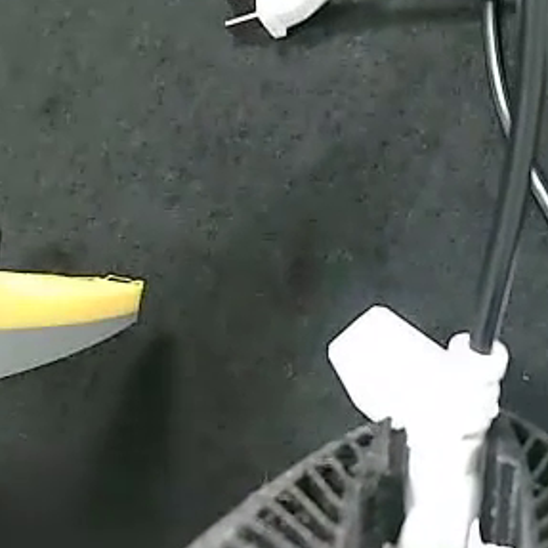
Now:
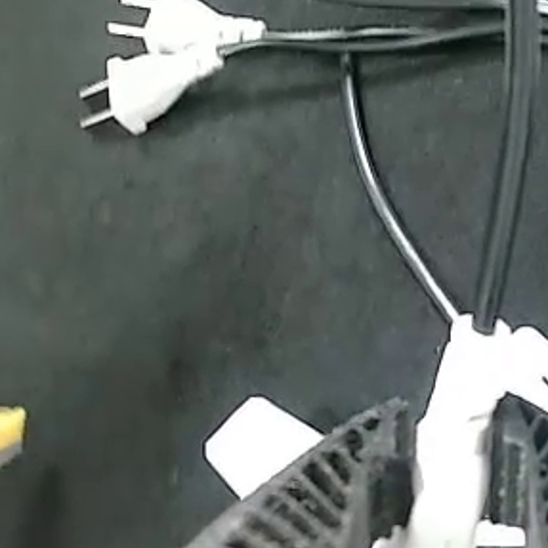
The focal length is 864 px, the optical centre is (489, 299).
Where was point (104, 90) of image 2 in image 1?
out of view
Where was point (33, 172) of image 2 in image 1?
[175, 66]
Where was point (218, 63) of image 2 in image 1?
out of view
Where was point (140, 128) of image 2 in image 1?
[280, 33]
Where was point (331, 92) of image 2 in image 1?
[471, 16]
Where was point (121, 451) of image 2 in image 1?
[240, 342]
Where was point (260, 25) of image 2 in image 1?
out of view
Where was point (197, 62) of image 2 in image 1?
out of view
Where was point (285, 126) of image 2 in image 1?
[422, 45]
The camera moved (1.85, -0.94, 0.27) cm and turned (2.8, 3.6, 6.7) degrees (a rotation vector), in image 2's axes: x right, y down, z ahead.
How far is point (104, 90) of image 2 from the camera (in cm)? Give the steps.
Same point in image 1: out of view, so can't triangulate
Depth ≈ 29.8 cm
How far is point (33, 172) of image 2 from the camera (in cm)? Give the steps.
Same point in image 1: (175, 66)
Lens distortion: small
With the camera's turn undone = (175, 66) rotated by (-2.8, -3.6, -6.7) degrees = (93, 147)
Parallax in x = 93 - 33 = 60 px
Pixels from centre = 93 - 489 = -396 px
Depth = (focal length · move right - pixels from centre · move ahead) / parallax = (864 · 1.85 - (-396) · 0.27) / 60 = (1598.4 - (-106.92)) / 60 = 1705.32 / 60 = 28.4 cm
